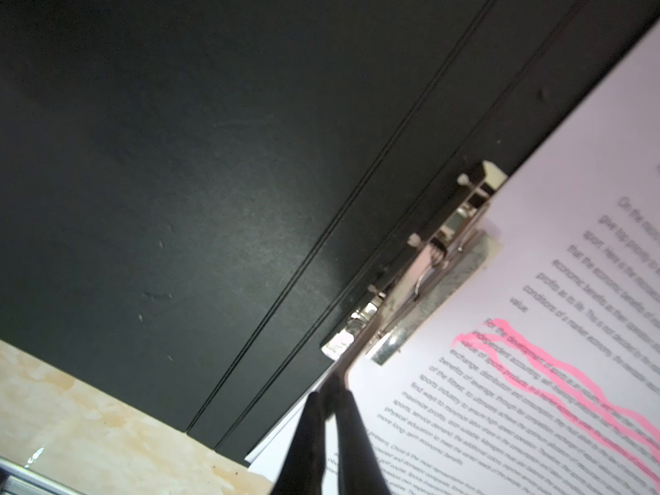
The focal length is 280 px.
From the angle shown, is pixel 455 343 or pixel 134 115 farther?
pixel 455 343

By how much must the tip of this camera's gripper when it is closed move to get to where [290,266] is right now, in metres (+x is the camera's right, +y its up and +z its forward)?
(-0.014, 0.043, 0.019)

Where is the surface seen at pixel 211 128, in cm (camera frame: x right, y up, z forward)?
(-4.0, 3.8, 9.4)

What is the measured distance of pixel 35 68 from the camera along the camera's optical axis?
0.09m

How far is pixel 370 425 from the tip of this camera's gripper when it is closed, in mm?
68

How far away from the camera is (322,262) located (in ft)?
0.36

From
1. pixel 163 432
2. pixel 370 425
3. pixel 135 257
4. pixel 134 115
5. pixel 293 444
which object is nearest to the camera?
pixel 293 444

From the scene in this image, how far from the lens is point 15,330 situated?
14.1 cm

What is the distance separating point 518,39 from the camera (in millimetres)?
78

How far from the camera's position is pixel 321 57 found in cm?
8.3

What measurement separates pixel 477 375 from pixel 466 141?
0.10m

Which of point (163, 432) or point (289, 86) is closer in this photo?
point (289, 86)

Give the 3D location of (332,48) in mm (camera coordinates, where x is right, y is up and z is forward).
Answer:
(1, 55, 82)

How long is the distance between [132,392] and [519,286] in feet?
0.65

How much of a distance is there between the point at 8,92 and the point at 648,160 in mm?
211

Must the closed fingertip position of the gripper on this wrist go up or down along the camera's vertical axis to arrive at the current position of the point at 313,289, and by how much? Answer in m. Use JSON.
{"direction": "up", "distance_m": 0.034}

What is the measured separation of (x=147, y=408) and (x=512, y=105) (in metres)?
0.22

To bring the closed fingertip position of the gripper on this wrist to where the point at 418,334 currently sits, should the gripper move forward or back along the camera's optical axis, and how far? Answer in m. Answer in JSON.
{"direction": "forward", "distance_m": 0.026}

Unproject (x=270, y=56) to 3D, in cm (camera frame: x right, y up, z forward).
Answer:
(-1.8, 5.4, 8.4)

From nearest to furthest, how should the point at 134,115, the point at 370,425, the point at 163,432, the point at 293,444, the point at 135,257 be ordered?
the point at 293,444, the point at 134,115, the point at 135,257, the point at 370,425, the point at 163,432

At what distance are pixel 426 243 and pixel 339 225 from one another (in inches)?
1.26

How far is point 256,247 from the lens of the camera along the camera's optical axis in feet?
0.36

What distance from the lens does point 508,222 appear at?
0.10 metres

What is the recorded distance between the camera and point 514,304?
0.364 feet

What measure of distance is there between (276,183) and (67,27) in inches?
3.00

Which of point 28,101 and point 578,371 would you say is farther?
point 578,371

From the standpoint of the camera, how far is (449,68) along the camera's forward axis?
0.269 ft
